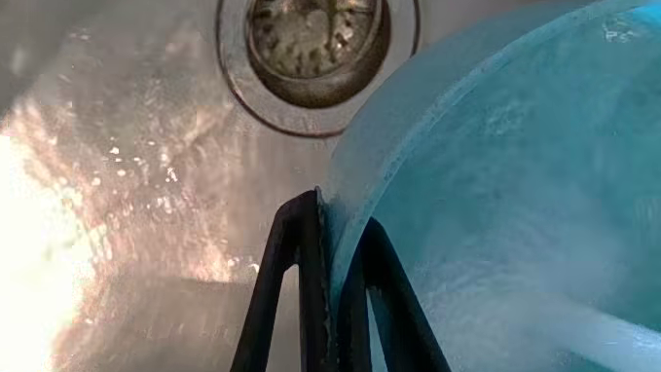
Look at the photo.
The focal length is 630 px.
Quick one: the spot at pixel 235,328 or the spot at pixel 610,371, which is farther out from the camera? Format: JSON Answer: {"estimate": "spot at pixel 235,328"}
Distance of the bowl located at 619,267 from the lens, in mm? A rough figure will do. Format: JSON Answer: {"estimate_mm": 171}
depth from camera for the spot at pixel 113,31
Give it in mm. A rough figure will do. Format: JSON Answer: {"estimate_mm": 325}
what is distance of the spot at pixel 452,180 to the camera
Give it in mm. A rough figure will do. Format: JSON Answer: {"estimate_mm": 162}
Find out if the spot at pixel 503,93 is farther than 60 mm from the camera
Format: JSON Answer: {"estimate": true}
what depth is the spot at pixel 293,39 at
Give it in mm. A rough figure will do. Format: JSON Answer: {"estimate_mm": 359}
